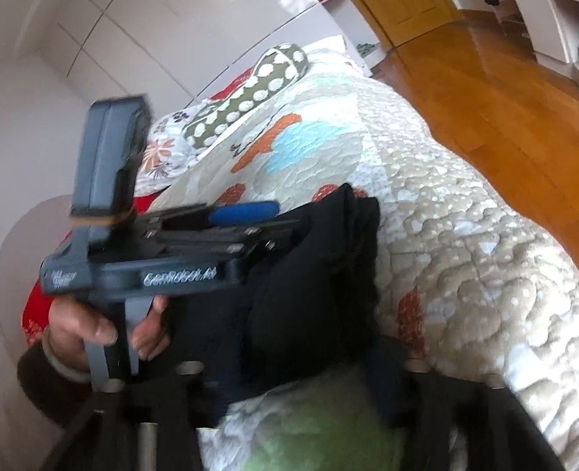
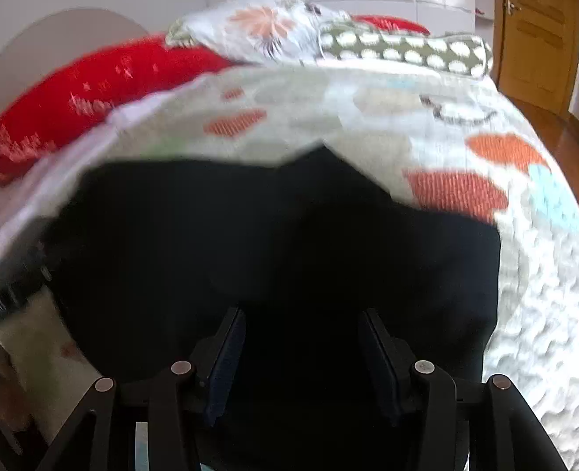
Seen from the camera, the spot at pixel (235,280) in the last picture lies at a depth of 6 inches.
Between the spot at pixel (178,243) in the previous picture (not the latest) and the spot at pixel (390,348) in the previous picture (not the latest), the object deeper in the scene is the spot at pixel (178,243) in the previous picture (not the latest).
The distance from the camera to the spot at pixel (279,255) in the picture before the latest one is 6 inches.
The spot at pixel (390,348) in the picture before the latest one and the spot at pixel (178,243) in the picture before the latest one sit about 4 inches from each other.
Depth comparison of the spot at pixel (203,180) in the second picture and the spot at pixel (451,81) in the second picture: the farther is the spot at pixel (451,81) in the second picture.
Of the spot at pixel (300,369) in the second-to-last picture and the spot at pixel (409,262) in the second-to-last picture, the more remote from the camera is the spot at pixel (409,262) in the second-to-last picture.
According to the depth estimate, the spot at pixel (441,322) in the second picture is 4 inches from the camera.
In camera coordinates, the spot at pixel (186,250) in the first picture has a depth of 5 inches.
